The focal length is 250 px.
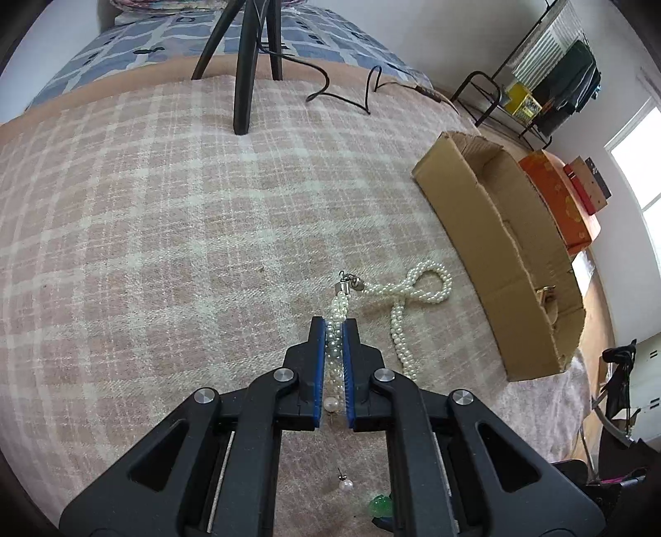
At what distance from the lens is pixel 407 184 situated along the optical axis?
0.251 meters

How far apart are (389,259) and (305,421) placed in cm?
15.1

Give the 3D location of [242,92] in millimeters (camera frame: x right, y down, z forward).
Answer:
(-85, -159, 193)

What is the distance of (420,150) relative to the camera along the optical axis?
29.6cm

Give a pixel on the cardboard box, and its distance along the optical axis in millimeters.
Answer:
[495, 247], 184 millimeters

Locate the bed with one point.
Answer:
[165, 247]

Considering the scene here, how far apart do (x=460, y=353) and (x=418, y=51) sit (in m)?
1.952

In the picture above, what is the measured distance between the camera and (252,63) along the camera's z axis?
0.176m

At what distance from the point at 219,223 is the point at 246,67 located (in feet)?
0.508

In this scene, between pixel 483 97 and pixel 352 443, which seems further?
pixel 483 97

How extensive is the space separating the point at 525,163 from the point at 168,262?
183.8cm

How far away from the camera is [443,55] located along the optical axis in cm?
129.1

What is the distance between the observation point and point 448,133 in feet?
0.690

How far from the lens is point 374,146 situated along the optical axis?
0.262 metres

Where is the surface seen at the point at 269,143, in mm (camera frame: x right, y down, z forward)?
(-57, -107, 211)

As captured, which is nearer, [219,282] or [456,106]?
[219,282]

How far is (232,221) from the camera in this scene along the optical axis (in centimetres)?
16.7

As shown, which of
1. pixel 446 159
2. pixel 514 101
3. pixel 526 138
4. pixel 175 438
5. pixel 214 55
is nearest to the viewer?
pixel 175 438

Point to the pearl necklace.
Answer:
(417, 289)

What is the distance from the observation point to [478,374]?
18.1 centimetres
